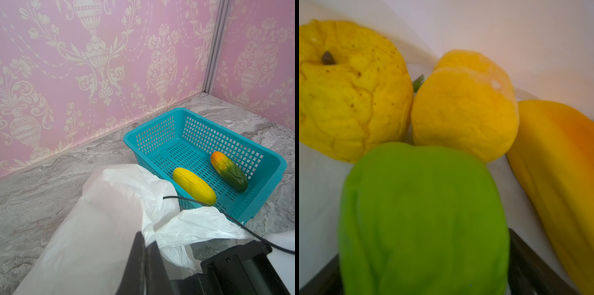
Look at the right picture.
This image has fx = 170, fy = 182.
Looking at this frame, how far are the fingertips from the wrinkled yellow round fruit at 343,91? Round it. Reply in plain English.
From the end effector fingertips to the wrinkled yellow round fruit at 343,91 it is 8 cm.
